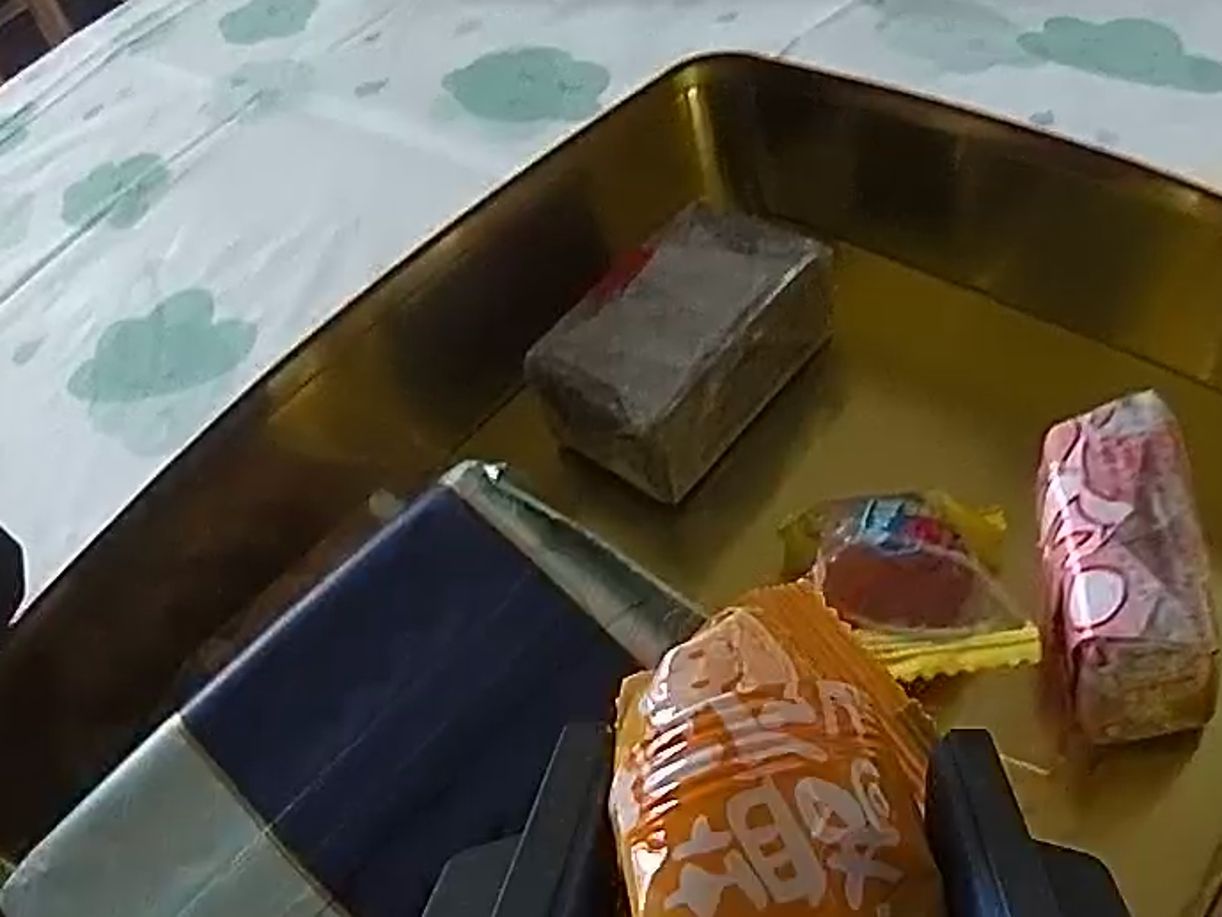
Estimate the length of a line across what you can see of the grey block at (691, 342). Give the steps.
Real span ≈ 3.8 cm
Opposite edges: (624, 281), (765, 409)
Apparent span = √((765 - 624)² + (409 - 281)²) = 190 px
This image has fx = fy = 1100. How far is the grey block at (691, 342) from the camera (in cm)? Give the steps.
Depth = focal length × real span / apparent span = 1100 × 3.8 / 190 = 22.0 cm
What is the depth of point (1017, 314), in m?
0.241
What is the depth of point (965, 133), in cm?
21.3
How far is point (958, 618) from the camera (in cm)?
16.2
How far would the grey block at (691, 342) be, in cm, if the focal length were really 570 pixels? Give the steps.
Depth = focal length × real span / apparent span = 570 × 3.8 / 190 = 11.4 cm
